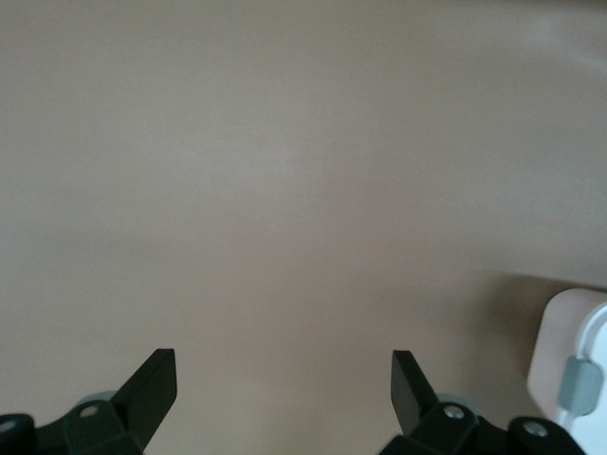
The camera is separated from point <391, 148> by 57.7 centimeters.
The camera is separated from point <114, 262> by 65.3 centimeters.
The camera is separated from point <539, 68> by 54.0 centimeters.
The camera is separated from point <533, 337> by 57.5 centimeters.
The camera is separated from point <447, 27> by 55.1 centimeters.
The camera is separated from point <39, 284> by 67.6 centimeters.
